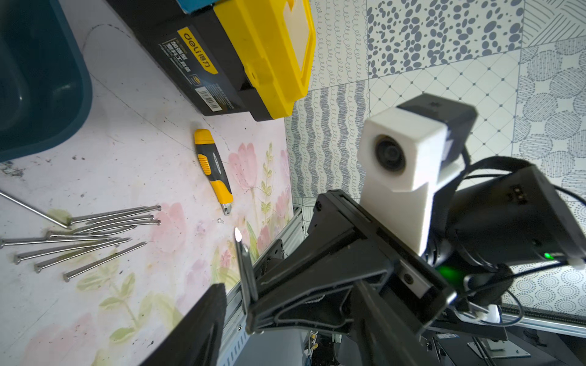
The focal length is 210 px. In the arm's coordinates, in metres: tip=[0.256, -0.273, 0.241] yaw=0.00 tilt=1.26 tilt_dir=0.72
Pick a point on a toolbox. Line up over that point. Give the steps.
Toolbox: at (254, 57)
Spot straight below the gripper: (249, 289)
Gap right in the image ≈ 0.066 m
Gap up in the image ≈ 0.195 m
Image right, in the arm's axes = (cos(yaw), sin(yaw)) = (cos(0.00), sin(0.00)) = (1.000, 0.000)
Image up, in the arm's axes = (-sin(yaw), cos(yaw)) = (0.000, 1.000)
Move = gap right × image right + gap up × image up = 0.066 × (1.000, 0.000) + 0.195 × (0.000, 1.000) = (0.066, 0.195) m
Goal = tip + move = (0.256, -0.273) + (0.066, 0.195) = (0.322, -0.078) m
Distance to move = √(0.066² + 0.195²) = 0.206 m
Lined up before moving (within 0.02 m)? 0.206 ≥ 0.02, so no
